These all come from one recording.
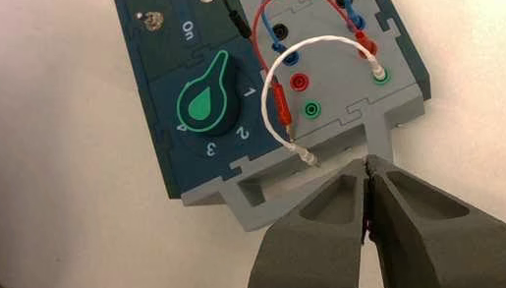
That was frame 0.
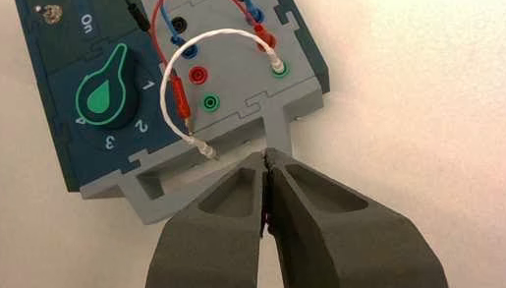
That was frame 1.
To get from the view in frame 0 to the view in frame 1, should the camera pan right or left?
right
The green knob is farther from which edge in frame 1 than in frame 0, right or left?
right
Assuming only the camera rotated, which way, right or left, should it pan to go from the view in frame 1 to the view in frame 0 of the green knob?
left
